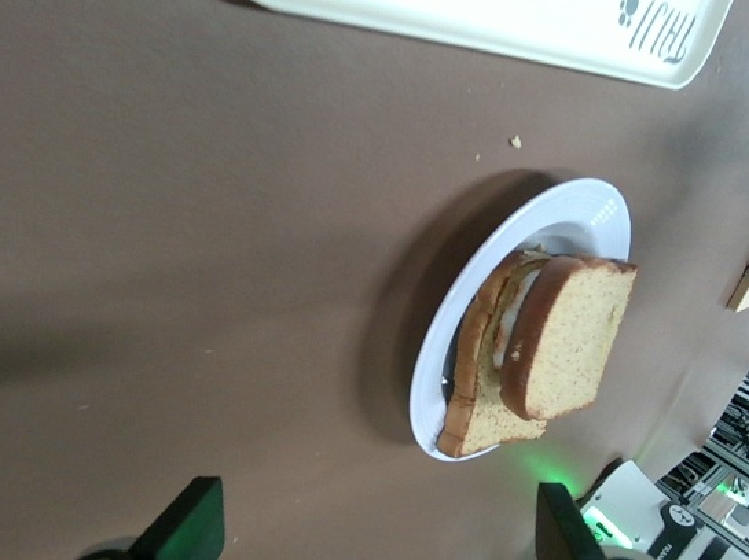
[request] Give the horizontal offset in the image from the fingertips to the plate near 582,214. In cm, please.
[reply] right by 11.7 centimeters
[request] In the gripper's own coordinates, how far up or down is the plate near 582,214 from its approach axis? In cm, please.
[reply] up by 10.7 centimeters
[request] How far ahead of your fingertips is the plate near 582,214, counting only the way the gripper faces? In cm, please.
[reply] 18.6 centimeters
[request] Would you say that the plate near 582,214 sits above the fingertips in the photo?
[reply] yes
